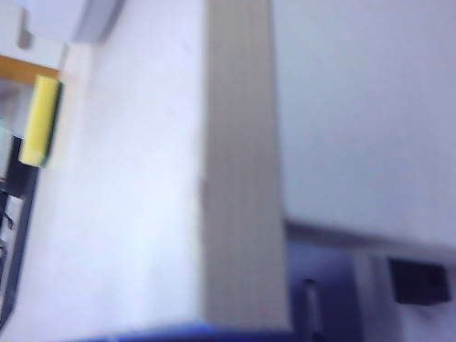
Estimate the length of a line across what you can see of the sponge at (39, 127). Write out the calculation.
True size ≈ 11.2 cm
Edges: (31, 164), (50, 78)
Apparent size = √((50 - 31)² + (164 - 78)²) = 88 px
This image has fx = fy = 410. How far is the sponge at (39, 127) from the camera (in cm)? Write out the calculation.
Depth = focal length · true size / apparent size = 410 · 11.2 / 88 = 52.2 cm
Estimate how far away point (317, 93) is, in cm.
11.1
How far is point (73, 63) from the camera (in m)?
0.469
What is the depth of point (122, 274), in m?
0.142
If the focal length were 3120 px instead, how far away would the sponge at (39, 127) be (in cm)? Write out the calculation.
Depth = focal length · true size / apparent size = 3120 · 11.2 / 88 = 397.1 cm
